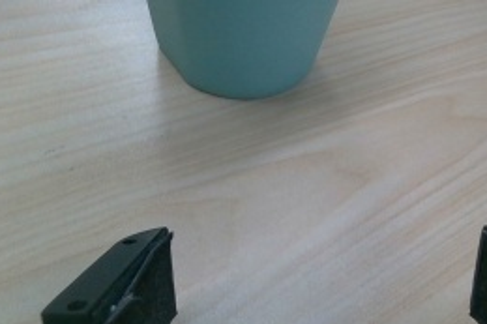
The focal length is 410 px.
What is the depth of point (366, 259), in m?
0.143
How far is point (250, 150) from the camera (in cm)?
15.9
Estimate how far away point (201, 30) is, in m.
0.144
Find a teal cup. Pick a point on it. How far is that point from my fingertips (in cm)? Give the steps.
Where the fingertips would meet: pixel (319, 251), depth ≈ 11.4 cm
Teal cup: pixel (238, 44), depth ≈ 14.5 cm
Ahead = object depth − fingertip depth = 14.5 − 11.4 = 3.1 cm
Right of the fingertips ≈ -2.6 cm
Down from the fingertips ≈ -7.2 cm
Distance = √(ahead² + right² + down²) = √(3.1² + (-2.6)² + (-7.2)²) = 8.3 cm
